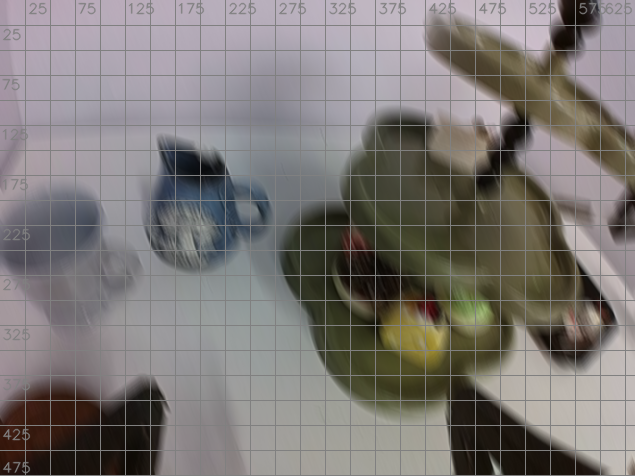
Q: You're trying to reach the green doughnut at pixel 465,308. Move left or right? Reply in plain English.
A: Hmm, right.
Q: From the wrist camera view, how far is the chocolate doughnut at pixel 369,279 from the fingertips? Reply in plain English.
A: Looks like 22.9 cm.
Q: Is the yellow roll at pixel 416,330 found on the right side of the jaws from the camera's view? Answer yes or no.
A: yes
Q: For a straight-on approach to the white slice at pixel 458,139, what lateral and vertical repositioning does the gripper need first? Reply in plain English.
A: Slide 13.8 cm right and 4.4 cm up.
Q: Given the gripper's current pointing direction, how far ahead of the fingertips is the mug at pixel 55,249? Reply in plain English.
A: 12.9 cm along the approach axis.
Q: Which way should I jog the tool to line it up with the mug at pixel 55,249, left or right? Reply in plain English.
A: Left, that's it.
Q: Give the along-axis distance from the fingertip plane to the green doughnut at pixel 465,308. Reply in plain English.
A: Close to 19.7 cm.
